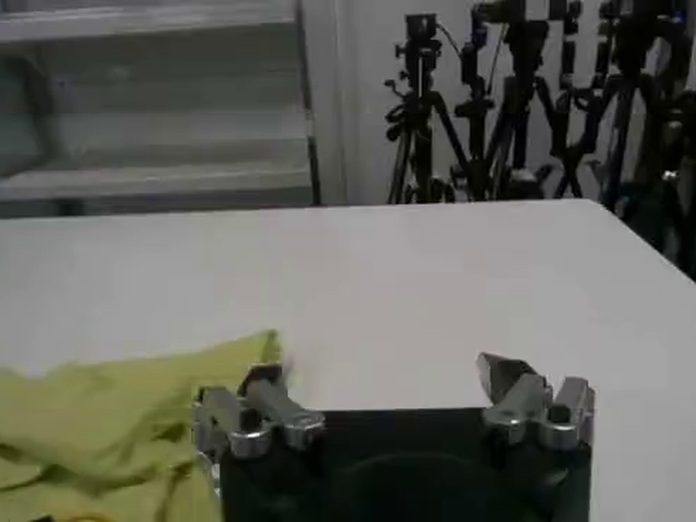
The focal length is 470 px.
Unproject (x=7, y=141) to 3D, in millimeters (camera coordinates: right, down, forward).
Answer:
(-967, -340, 1399)

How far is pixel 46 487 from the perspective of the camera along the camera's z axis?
0.907 ft

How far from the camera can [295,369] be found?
35.9cm

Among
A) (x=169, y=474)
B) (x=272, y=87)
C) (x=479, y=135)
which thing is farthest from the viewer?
(x=272, y=87)

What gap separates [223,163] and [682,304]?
3.675 feet

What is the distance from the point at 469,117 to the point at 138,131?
104.0 cm

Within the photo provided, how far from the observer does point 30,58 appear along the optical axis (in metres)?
1.461

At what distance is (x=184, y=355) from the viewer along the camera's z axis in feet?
1.255

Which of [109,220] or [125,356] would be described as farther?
[109,220]

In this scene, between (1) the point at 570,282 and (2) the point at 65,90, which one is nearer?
(1) the point at 570,282

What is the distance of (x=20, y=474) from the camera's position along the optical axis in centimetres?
28.6

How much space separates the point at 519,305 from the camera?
411 millimetres

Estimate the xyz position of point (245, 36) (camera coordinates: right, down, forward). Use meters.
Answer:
(-0.293, -0.650, 1.388)

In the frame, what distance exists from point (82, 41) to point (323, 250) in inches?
52.43

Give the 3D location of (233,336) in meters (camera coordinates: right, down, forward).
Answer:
(-0.097, 0.065, 0.406)

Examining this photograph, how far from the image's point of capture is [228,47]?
1407mm

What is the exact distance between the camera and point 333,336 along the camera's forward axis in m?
0.393

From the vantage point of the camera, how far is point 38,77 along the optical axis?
1492 mm

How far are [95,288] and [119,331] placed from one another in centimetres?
11.1

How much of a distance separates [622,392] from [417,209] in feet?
1.316

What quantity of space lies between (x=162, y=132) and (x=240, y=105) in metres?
0.274

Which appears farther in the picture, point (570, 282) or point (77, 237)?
point (77, 237)

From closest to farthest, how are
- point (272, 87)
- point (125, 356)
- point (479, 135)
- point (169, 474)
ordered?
point (169, 474)
point (125, 356)
point (479, 135)
point (272, 87)
